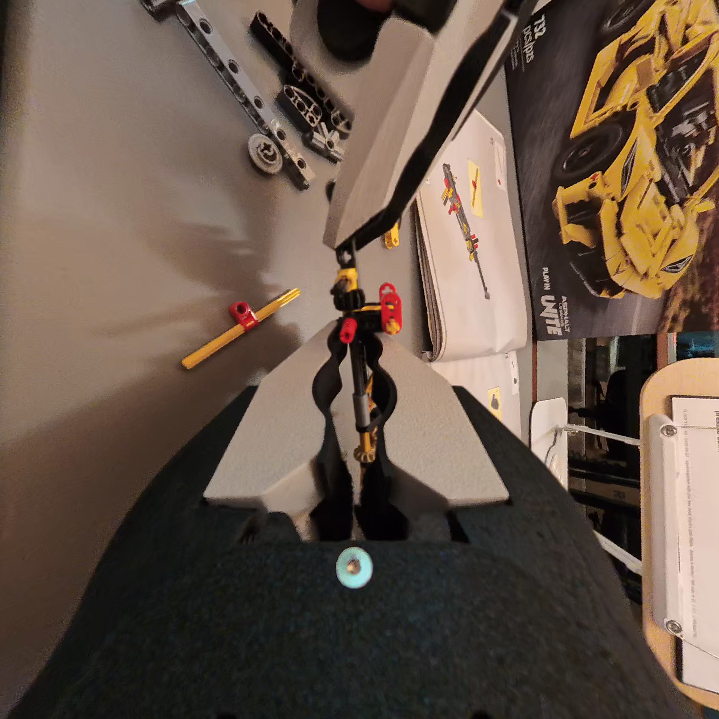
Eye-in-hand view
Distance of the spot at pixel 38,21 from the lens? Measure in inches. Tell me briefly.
About 4.2 inches from the camera.
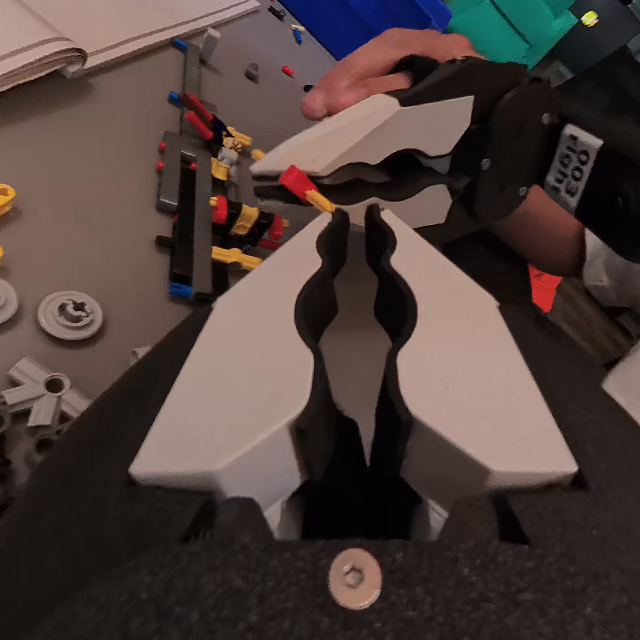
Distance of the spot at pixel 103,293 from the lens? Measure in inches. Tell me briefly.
About 6.9 inches from the camera.
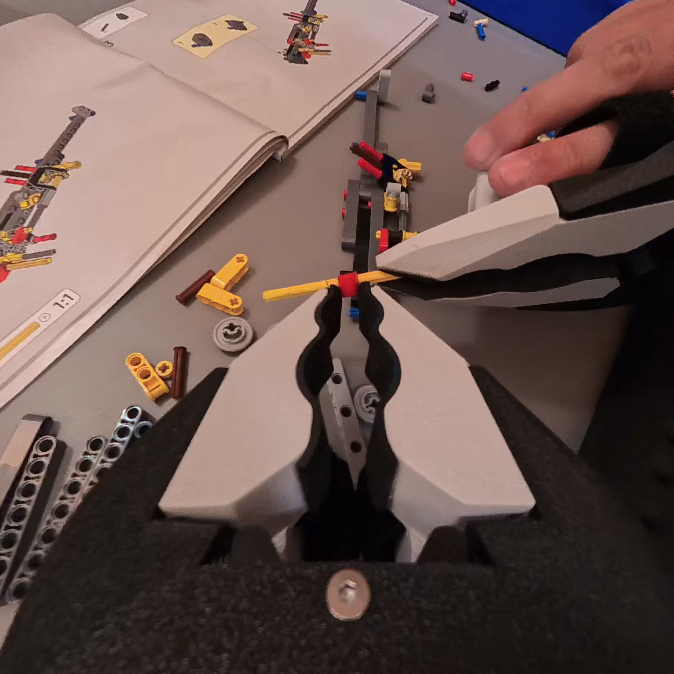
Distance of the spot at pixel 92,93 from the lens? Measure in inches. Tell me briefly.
About 9.5 inches from the camera.
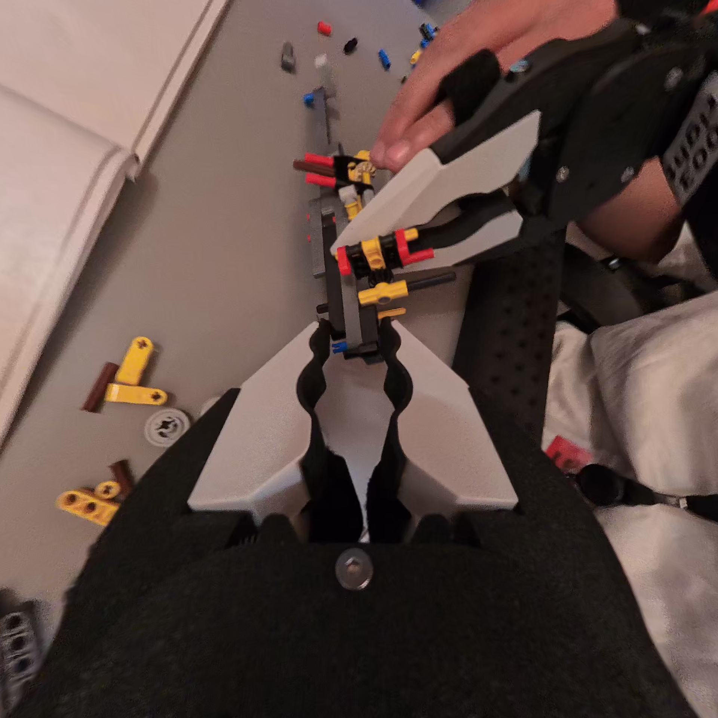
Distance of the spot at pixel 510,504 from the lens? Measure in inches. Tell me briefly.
About 2.5 inches from the camera.
